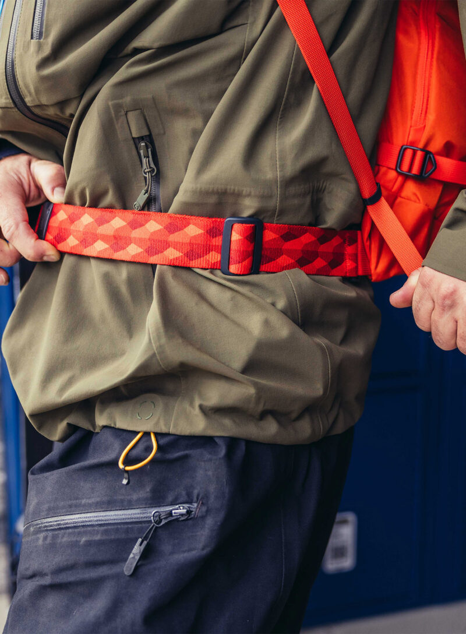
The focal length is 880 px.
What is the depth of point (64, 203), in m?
0.91
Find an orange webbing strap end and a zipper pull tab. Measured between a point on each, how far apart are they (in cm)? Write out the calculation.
Orange webbing strap end: pixel (395, 236), depth ~ 91.9 cm
Zipper pull tab: pixel (146, 173), depth ~ 85.6 cm
Offset across the image ~ 25.9 cm
Depth offset = 91.9 - 85.6 = 6.3 cm
Straight-line distance = sqrt(offset across the image**2 + depth offset**2) = sqrt(25.9**2 + 6.3**2) = 26.7 cm
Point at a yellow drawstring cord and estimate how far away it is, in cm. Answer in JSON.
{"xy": [140, 463], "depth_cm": 83.8}
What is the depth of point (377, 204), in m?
0.92
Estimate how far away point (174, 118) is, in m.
0.86
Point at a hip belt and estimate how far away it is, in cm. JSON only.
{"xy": [201, 240], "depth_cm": 85.5}
